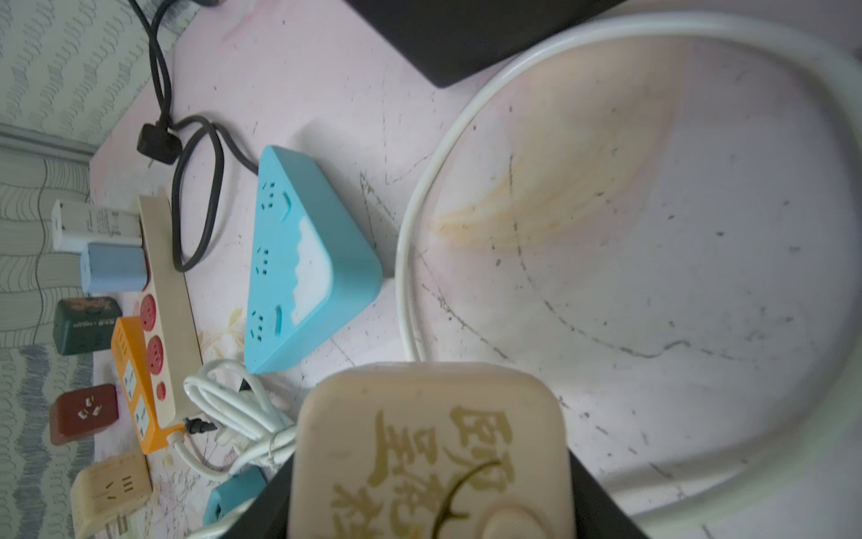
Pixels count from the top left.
Which way must you shift to be aligned with the plug at (160,144): left or right?
Answer:
left
How far away from the fingertips is the orange power strip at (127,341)? Answer in meters.
Answer:
0.441 m
What is the remaining forward travel for the fingers to reach the plug at (160,144)? Answer in meters.
Answer:
0.298 m
